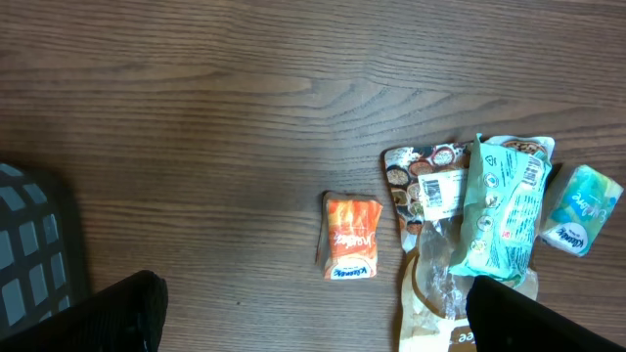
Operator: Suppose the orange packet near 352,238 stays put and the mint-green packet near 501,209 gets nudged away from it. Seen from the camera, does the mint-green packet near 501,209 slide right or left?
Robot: right
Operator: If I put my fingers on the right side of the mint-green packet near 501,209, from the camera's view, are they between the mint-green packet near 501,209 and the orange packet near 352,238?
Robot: no
